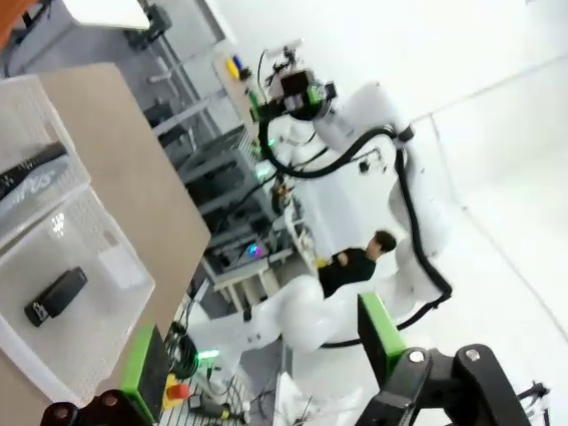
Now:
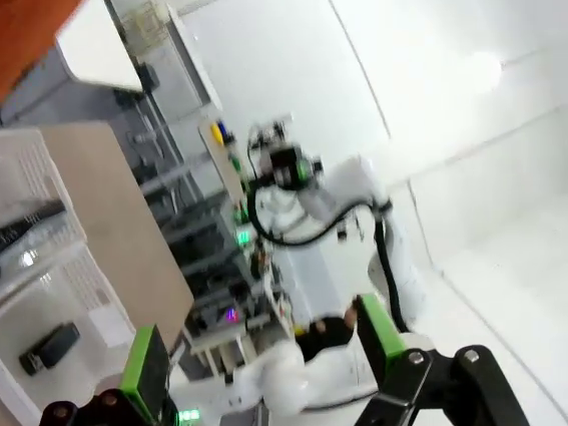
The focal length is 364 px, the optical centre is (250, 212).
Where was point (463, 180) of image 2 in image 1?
[485, 115]
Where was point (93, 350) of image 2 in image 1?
[105, 292]
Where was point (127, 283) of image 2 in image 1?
[139, 223]
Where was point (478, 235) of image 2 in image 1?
[501, 171]
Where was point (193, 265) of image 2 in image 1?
[214, 201]
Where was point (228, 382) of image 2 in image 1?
[247, 319]
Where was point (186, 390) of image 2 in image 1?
[206, 330]
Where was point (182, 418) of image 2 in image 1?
[202, 357]
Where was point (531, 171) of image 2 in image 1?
[554, 110]
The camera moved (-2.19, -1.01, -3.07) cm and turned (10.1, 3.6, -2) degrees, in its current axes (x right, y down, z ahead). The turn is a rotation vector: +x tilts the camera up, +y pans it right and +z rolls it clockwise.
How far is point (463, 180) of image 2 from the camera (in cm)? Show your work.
Same point in image 1: (485, 115)
Lens distortion: too large to triangulate
Depth by eye ≈ 399.0 cm
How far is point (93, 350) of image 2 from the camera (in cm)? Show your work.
Same point in image 1: (105, 292)
Lens distortion: too large to triangulate
Depth by eye ≈ 57.6 cm
